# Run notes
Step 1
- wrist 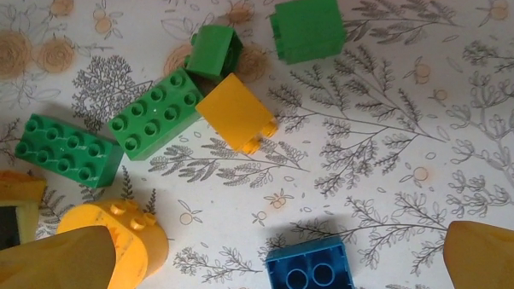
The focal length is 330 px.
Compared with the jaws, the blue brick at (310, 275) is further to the right in the image.
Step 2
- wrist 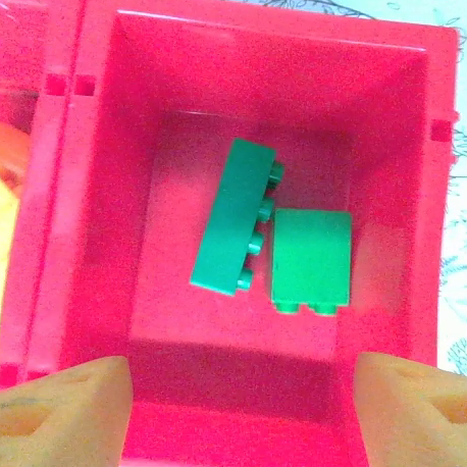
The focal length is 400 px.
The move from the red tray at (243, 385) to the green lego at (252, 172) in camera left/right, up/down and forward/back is 0.004 meters to the right, 0.097 meters up and 0.022 meters back.
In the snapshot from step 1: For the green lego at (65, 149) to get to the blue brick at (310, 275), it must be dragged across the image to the right.
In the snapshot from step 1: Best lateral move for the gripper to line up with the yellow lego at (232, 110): left.
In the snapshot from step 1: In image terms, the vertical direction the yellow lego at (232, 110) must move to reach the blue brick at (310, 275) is down.
